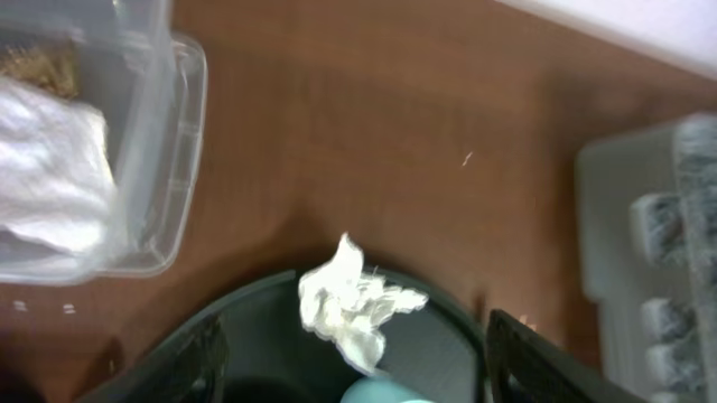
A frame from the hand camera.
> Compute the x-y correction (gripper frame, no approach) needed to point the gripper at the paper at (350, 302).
Move 0.7 cm to the left and 13.0 cm down.
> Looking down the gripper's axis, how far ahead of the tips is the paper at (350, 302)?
15.8 cm along the approach axis.
